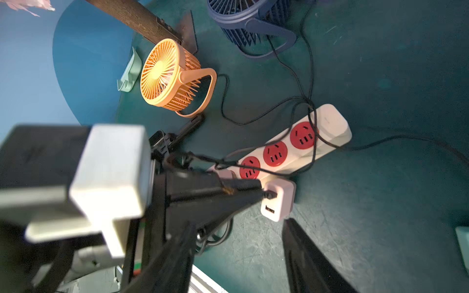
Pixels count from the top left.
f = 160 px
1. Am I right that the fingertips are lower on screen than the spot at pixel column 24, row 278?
No.
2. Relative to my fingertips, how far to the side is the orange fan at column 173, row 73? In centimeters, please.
Left by 12.2 centimeters.
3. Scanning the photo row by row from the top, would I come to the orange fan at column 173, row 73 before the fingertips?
Yes.
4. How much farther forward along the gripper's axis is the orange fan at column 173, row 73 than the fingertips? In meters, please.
0.266 meters.
